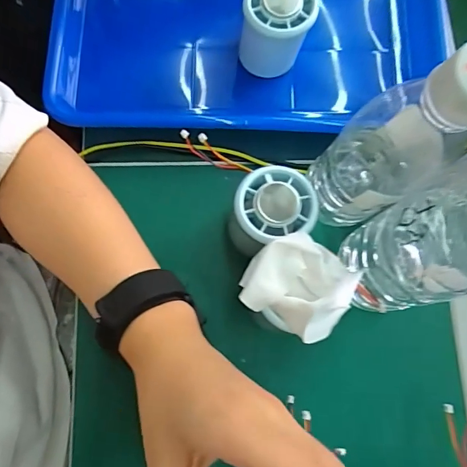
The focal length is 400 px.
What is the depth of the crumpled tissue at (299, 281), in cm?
25.2
